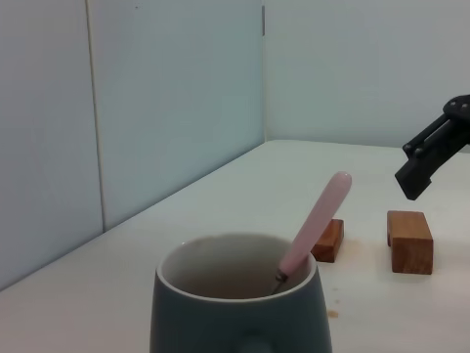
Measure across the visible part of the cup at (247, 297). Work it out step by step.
True span ≈ 7.9 cm
Endpoints: (153, 297), (322, 297)
Apparent span = 322 - 153 = 169 px
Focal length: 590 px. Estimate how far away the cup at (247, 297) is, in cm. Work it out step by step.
Depth = focal length × true span / apparent span = 590 × 7.9 / 169 = 27.6 cm
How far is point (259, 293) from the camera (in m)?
0.32
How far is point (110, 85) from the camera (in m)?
0.56
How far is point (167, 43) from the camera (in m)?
0.65
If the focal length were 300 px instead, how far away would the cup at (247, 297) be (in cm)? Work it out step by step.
Depth = focal length × true span / apparent span = 300 × 7.9 / 169 = 14.0 cm
